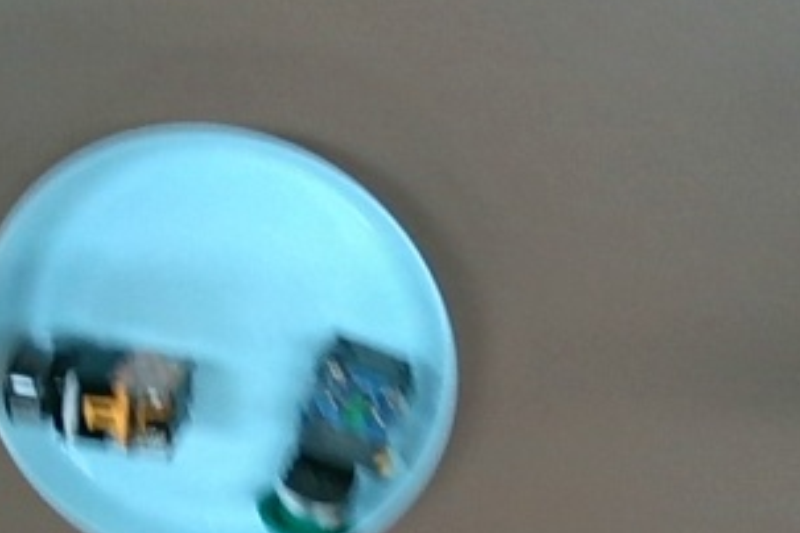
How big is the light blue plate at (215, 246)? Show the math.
True size ~ 18.8 cm
Opposite edges: (41, 180), (388, 527)
Size in the image = sqrt((388 - 41)**2 + (527 - 180)**2) = 491 px
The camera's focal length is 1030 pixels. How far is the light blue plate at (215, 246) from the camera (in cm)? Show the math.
Depth = focal length * true size / size in the image = 1030 * 18.8 / 491 = 39.4 cm
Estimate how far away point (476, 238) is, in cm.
38.0
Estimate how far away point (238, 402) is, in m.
0.414
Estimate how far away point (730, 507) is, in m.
0.405
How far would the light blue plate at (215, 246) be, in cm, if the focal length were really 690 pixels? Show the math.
Depth = focal length * true size / size in the image = 690 * 18.8 / 491 = 26.4 cm
